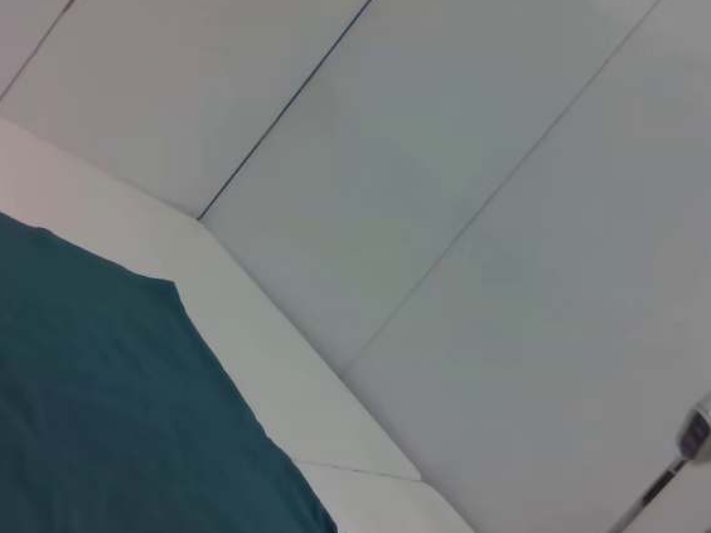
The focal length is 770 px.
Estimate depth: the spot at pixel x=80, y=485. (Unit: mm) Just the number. 432
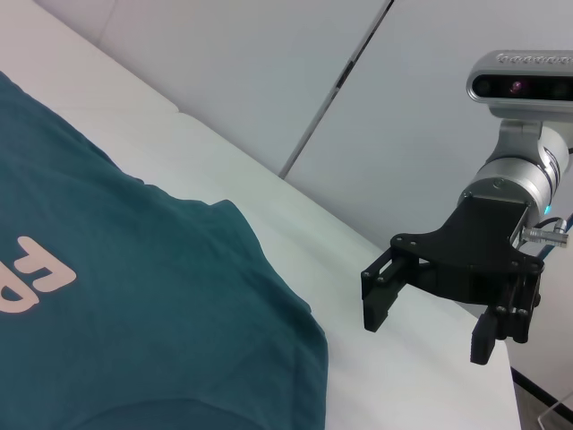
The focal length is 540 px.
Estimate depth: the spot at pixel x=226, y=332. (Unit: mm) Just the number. 397
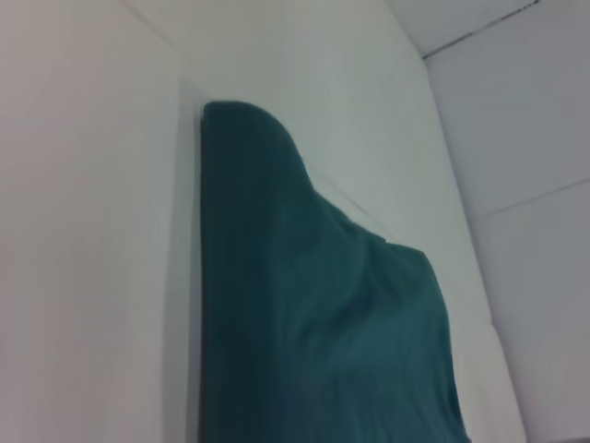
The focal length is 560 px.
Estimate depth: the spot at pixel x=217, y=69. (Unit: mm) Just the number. 392
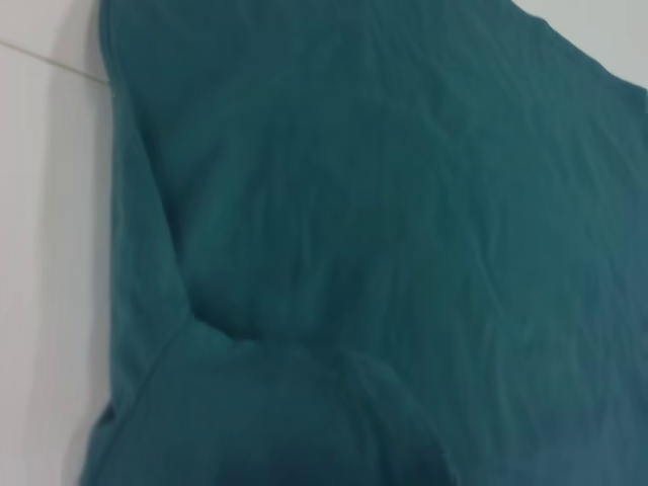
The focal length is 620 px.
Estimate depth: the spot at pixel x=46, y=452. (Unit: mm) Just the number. 205
